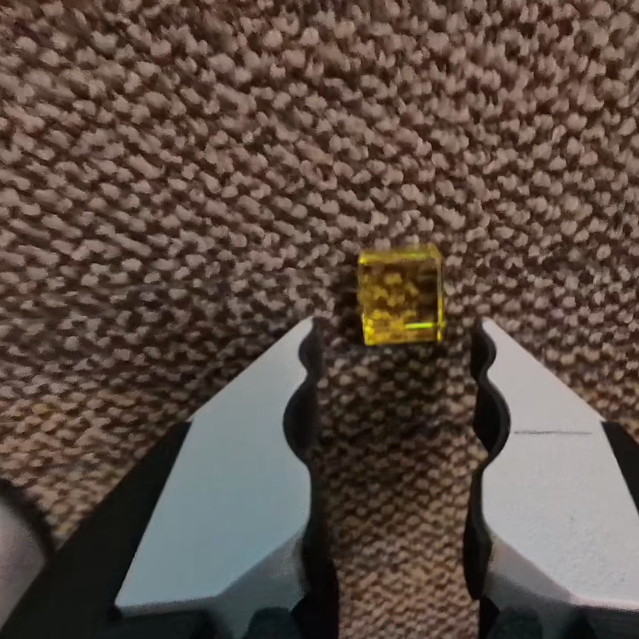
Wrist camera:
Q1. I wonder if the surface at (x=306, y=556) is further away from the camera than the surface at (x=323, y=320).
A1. No.

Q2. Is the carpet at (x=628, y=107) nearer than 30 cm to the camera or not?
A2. Yes.

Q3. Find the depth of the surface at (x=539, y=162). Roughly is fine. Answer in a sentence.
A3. The camera sees the surface at (x=539, y=162) at a depth of 15 cm.

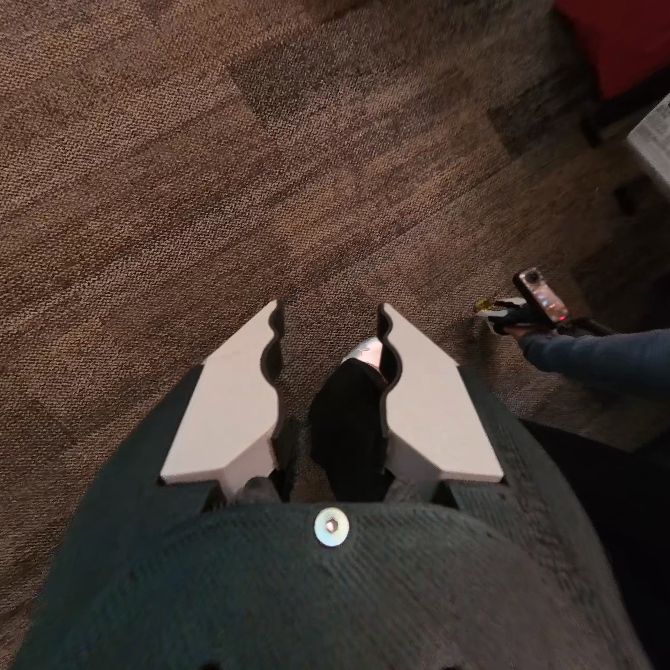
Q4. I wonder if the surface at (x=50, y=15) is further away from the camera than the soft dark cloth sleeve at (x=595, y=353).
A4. Yes.

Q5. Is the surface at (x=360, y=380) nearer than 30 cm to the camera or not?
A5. No.

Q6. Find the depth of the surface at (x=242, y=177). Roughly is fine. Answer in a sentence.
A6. The camera sees the surface at (x=242, y=177) at a depth of 60 cm.

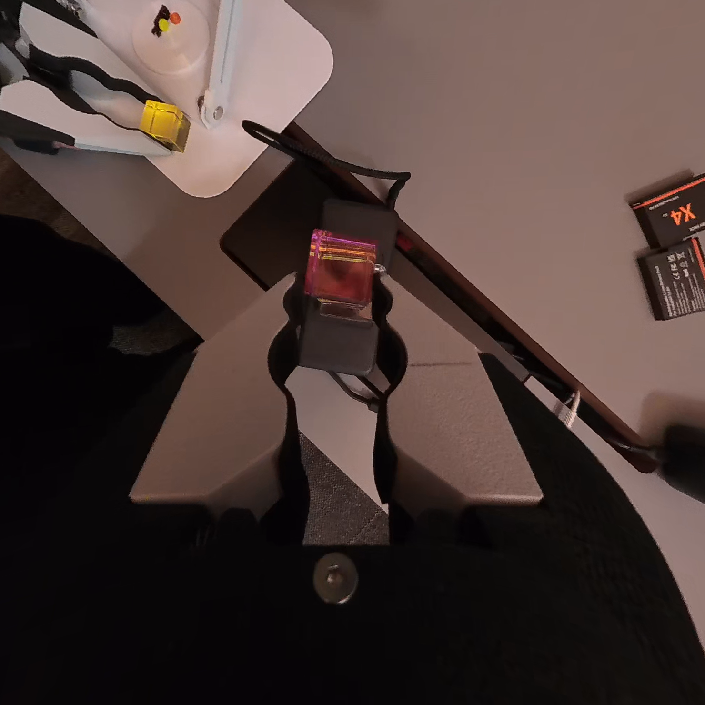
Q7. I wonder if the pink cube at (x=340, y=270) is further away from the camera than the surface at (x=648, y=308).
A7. No.

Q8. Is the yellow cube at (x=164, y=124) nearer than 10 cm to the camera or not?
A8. No.

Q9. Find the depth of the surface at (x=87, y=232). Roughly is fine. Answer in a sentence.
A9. The camera sees the surface at (x=87, y=232) at a depth of 97 cm.

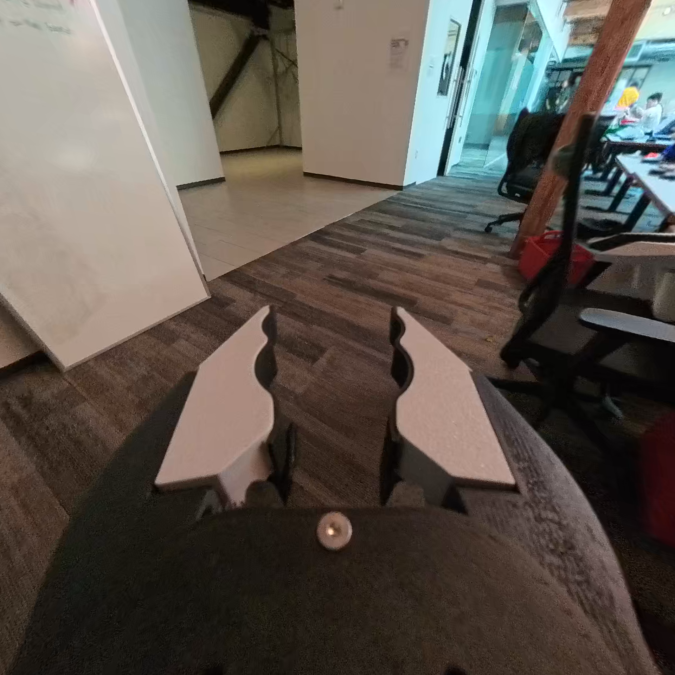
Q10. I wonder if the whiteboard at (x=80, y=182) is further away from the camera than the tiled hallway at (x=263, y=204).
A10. No.

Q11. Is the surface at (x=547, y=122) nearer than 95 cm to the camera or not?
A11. No.

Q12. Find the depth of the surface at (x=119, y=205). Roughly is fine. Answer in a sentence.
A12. The camera sees the surface at (x=119, y=205) at a depth of 142 cm.

